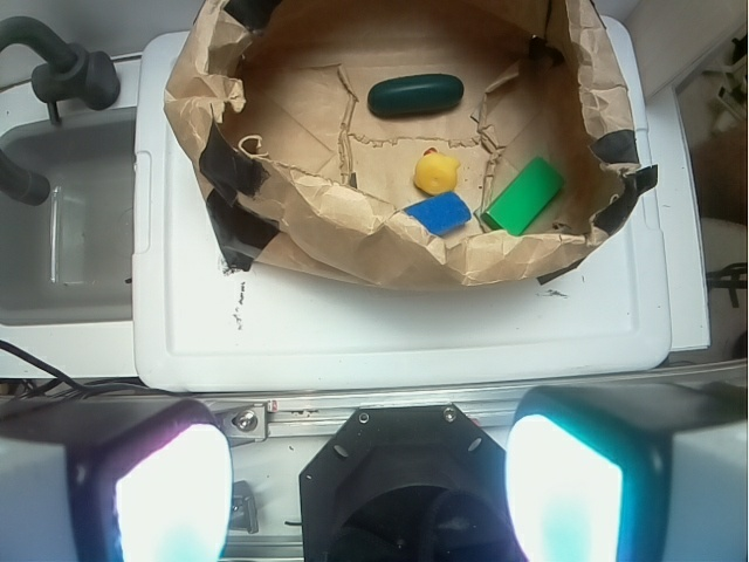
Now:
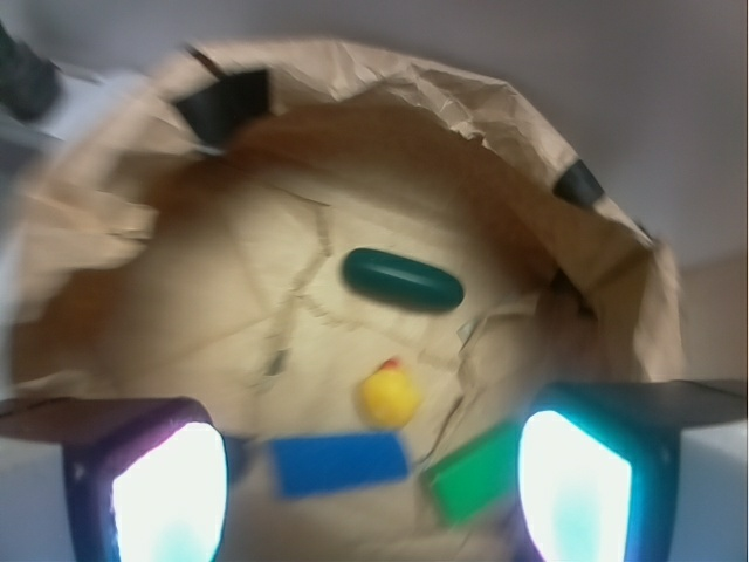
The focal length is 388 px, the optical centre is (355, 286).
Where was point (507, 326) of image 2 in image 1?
[505, 99]
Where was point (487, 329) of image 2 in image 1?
[490, 107]
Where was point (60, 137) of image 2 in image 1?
[133, 105]
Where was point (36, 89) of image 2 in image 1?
[101, 80]
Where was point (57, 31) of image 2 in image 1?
[96, 32]
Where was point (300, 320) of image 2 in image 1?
[357, 149]
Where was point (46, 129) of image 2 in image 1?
[118, 105]
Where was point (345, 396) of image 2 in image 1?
[407, 188]
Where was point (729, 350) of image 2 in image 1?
[677, 45]
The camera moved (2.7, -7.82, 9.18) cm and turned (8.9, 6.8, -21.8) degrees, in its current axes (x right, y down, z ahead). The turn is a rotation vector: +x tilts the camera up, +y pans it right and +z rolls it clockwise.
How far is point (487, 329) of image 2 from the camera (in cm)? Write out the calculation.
Same point in image 1: (490, 107)
Lens distortion: small
Without the rotation = (490, 107) rotated by (-8.9, -6.8, 21.8) degrees = (477, 228)
Parallax in y = 228 - 329 = -101 px
Pixels from centre = 228 - 286 = -58 px
Depth = (focal length · move down - pixels from centre · move ahead) / parallax = (388 · (-7.82) - (-58) · 9.18) / (-101) = (-3034.16 - (-532.44)) / (-101) = -2501.72 / (-101) = 24.8 cm
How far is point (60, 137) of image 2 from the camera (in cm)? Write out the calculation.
Same point in image 1: (133, 105)
Lens distortion: too large to triangulate
Depth by eye ≈ 25.1 cm
